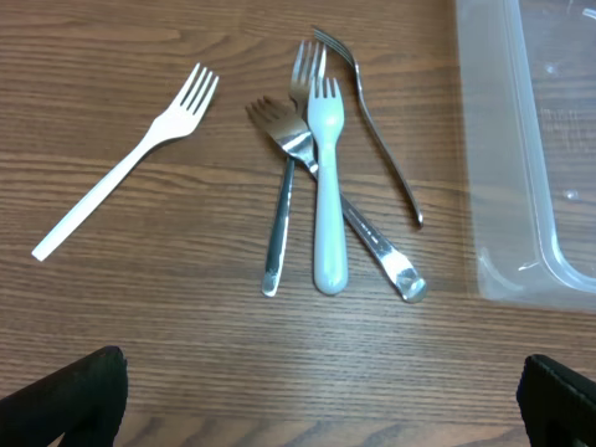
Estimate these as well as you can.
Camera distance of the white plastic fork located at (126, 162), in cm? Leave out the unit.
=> 28.6
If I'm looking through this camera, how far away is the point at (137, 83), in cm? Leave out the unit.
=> 31.5
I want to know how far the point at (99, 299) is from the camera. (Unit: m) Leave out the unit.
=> 0.257
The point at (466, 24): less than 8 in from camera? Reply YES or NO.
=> NO.
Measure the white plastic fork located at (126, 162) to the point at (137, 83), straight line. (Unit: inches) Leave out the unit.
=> 2.8
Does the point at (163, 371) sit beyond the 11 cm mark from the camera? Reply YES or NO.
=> YES.
